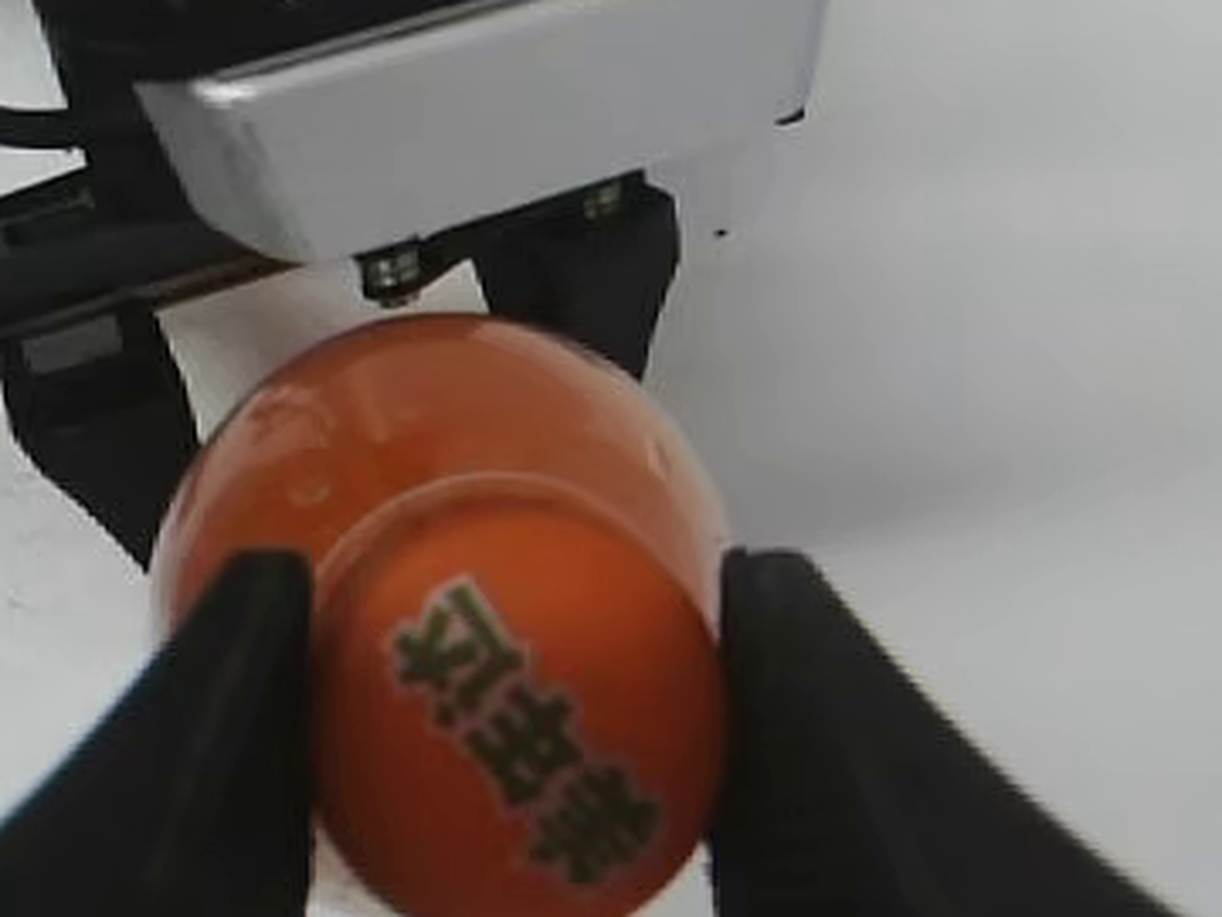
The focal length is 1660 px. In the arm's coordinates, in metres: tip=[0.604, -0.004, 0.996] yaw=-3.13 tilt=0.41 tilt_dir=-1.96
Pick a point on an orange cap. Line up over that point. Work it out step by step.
Orange cap: pixel (524, 725)
Going straight down, the gripper lands at: (521, 685)
Error right in the picture: about -0.002 m
Error up in the picture: about 0.000 m
Picture right, in the arm's axes = (cos(yaw), sin(yaw)) = (cos(-3.13), sin(-3.13)) = (-1.000, -0.012)
Picture up, in the arm's axes = (-sin(yaw), cos(yaw)) = (0.012, -1.000)
Move = error right * picture right + error up * picture up = -0.002 * (-1.000, -0.012) + 0.000 * (0.012, -1.000) = (0.002, 0.000) m
Goal = tip + move = (0.604, -0.004) + (0.002, 0.000) = (0.606, -0.004) m
Distance to move = sqrt(0.002^2 + 0.000^2) = 0.002 m
Lined up before moving (within 0.02 m)? 0.002 < 0.02, so yes
